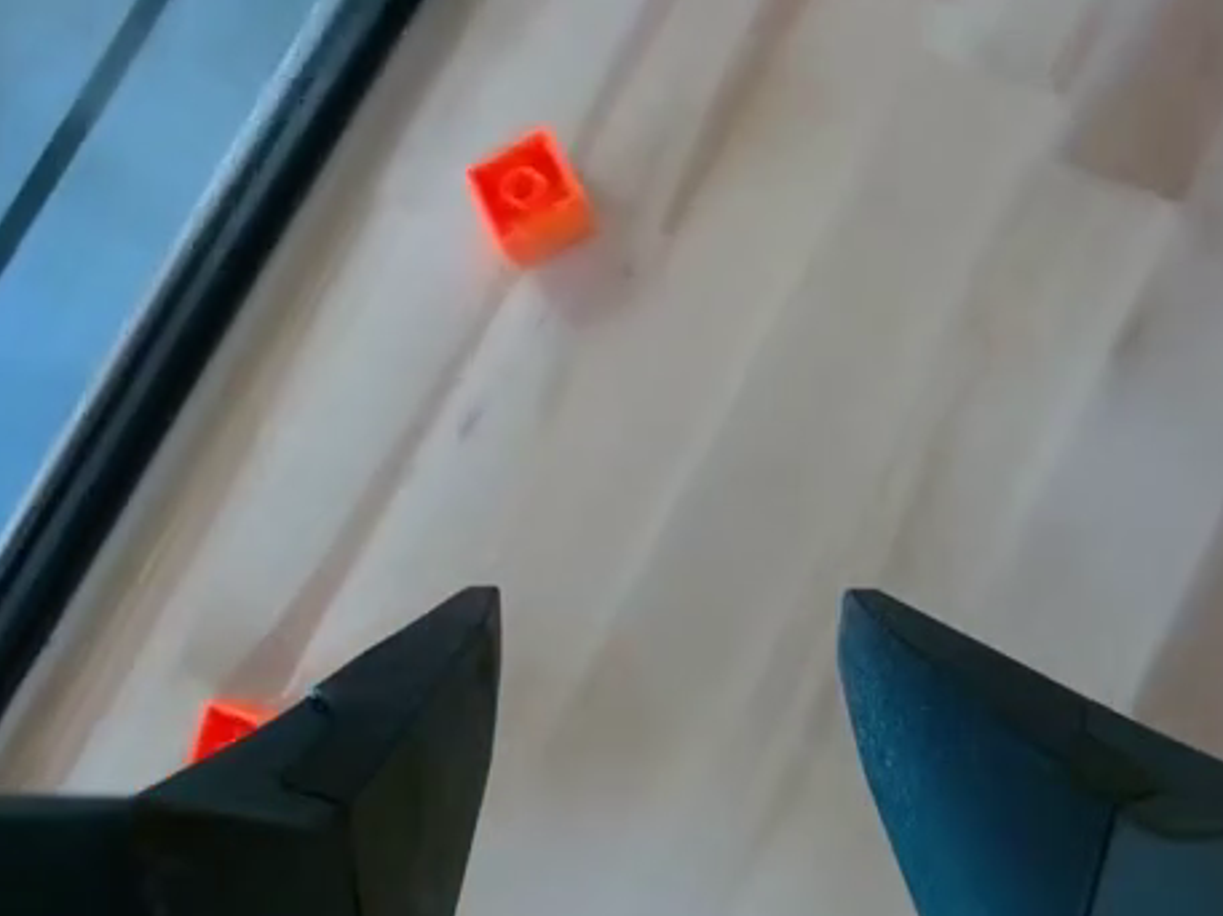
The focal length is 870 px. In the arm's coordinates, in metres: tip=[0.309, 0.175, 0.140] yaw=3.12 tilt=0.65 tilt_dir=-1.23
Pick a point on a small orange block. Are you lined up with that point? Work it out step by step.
Small orange block: pixel (523, 196)
Where the gripper would land if it went straight down: (779, 675)
Error right in the image ≈ -0.072 m
Error up in the image ≈ 0.151 m
Image right, in the arm's axes = (cos(yaw), sin(yaw)) = (cos(3.12), sin(3.12)) = (-1.000, 0.022)
Image up, in the arm's axes = (-sin(yaw), cos(yaw)) = (-0.022, -1.000)
Move = error right × image right + error up × image up = -0.072 × (-1.000, 0.022) + 0.151 × (-0.022, -1.000) = (0.069, -0.153) m
Goal = tip + move = (0.309, 0.175) + (0.069, -0.153) = (0.378, 0.022) m
Distance to move = √(0.069² + (-0.153)²) = 0.168 m
Lined up (within 0.02 m)? 0.168 ≥ 0.02, so no
